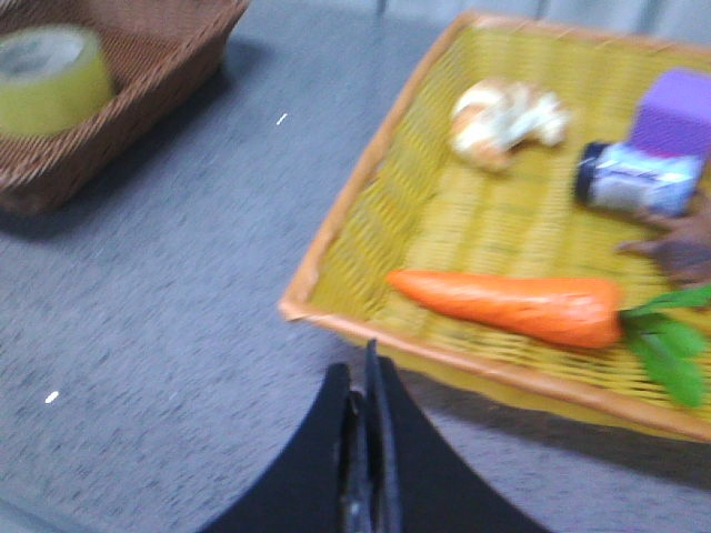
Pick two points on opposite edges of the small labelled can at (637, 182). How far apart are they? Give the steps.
Real size ≈ 4.4 cm
Edge pixels: (632, 211), (643, 151)
Size in pixels = √((643 - 632)² + (211 - 151)²) = 61 px
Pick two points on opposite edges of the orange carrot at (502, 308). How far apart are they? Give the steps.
Real size ≈ 11.2 cm
Edge pixels: (423, 305), (617, 313)
Size in pixels = √((617 - 423)² + (313 - 305)²) = 194 px
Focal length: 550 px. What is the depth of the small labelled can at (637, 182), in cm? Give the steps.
Distance = focal length · real size / size in pixels = 550 · 4.4 / 61 = 39.7 cm
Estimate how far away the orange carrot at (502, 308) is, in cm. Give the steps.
Distance = focal length · real size / size in pixels = 550 · 11.2 / 194 = 31.8 cm
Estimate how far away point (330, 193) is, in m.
0.469
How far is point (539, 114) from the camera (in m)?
0.470
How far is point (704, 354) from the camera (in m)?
0.338
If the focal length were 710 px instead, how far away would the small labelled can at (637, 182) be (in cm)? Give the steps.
Distance = focal length · real size / size in pixels = 710 · 4.4 / 61 = 51.2 cm
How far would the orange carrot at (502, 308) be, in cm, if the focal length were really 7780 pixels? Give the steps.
Distance = focal length · real size / size in pixels = 7780 · 11.2 / 194 = 449.2 cm
